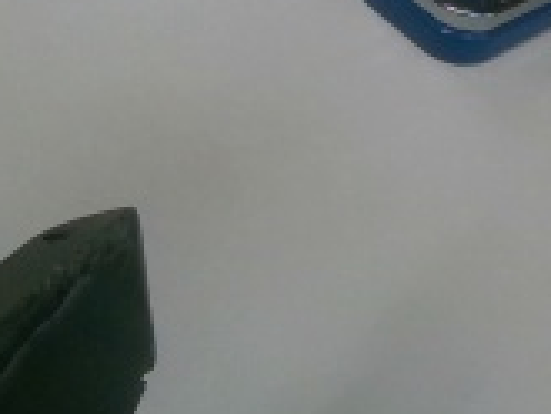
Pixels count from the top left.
- Which is nearest the camera out of the surface at 252,235 and the surface at 348,15?
A. the surface at 252,235
B. the surface at 348,15
- A
- Does the surface at 539,318 lie farther from the camera than the surface at 245,31?
A. Yes
B. No
- B
- Straight-line distance, the surface at 245,31 to the surface at 445,158?
A. 4cm
B. 8cm
- B
- How far from the surface at 118,141 is the surface at 252,235?
A. 10cm
B. 21cm
C. 5cm
D. 44cm
- C
- Which of the surface at 85,258 and the surface at 445,158 is at the greater distance from the camera?
A. the surface at 85,258
B. the surface at 445,158
- B
- The surface at 118,141 is how far from the camera?
A. 34cm
B. 21cm
- B
- Tell me the distance between the surface at 85,258 and the surface at 539,318.
A. 13cm
B. 4cm
C. 7cm
- A
